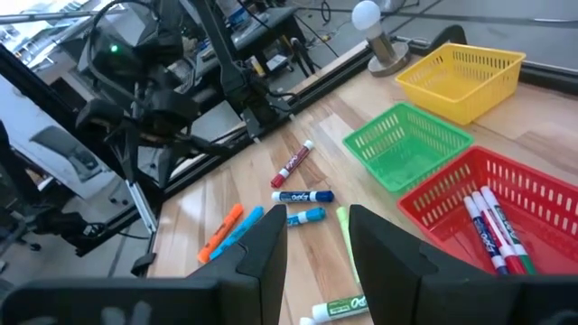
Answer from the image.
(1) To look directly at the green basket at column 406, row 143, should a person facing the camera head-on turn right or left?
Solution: left
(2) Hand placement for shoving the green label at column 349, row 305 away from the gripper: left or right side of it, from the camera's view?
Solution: left
